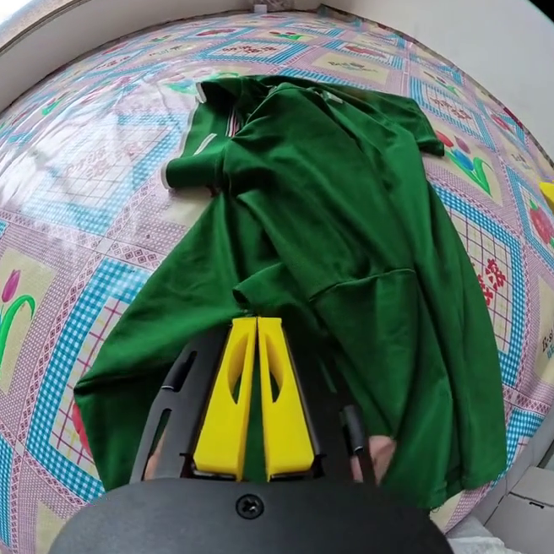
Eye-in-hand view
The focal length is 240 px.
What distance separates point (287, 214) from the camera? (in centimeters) 18.8
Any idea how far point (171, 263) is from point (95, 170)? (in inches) 8.6
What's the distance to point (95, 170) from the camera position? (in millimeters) 251
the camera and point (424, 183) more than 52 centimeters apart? No.
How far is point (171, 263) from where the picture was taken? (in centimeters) 18.8
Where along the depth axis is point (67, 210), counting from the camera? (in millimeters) 222
